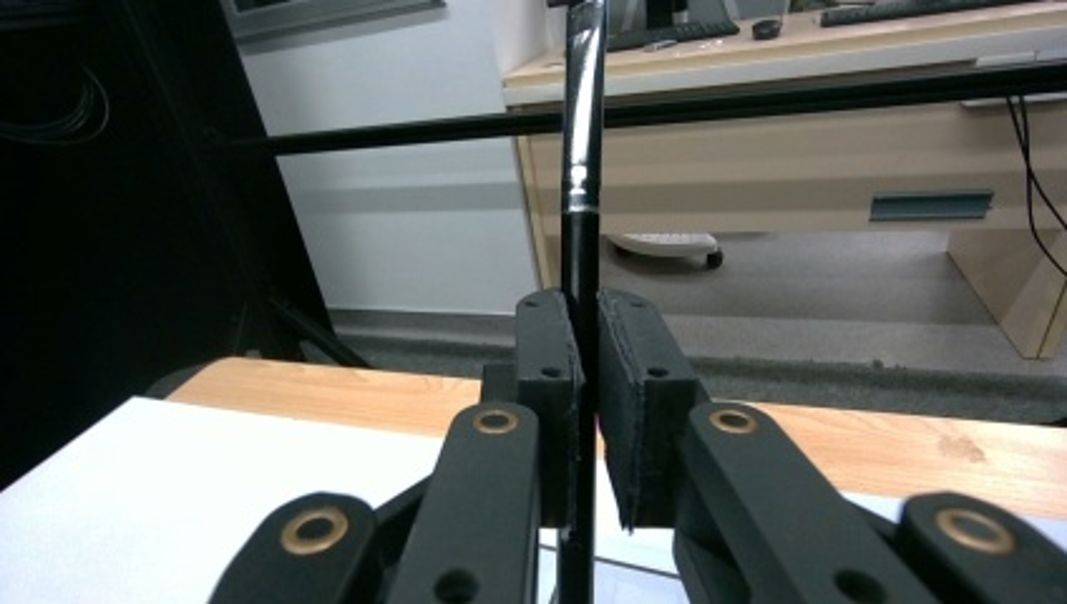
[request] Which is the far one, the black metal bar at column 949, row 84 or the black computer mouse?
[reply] the black computer mouse
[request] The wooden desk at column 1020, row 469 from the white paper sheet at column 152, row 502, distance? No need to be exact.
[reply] 590 mm
